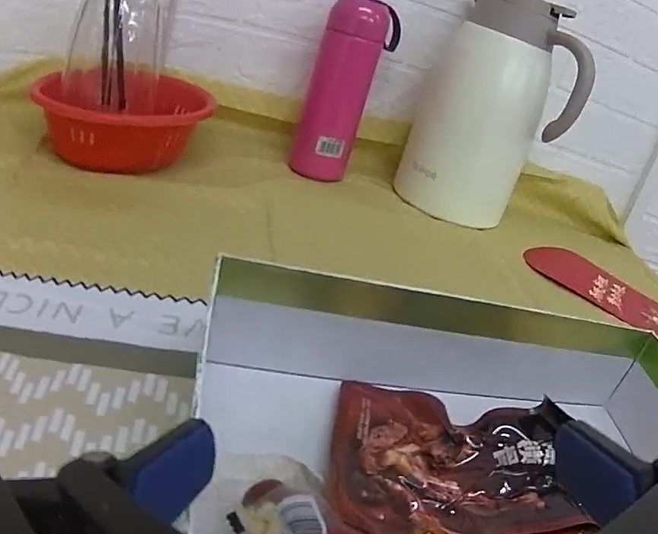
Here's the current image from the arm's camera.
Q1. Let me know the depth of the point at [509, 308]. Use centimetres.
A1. 31.0 centimeters.

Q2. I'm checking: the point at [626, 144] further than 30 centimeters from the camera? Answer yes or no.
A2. Yes.

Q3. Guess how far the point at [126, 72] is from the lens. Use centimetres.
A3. 48.3 centimeters.

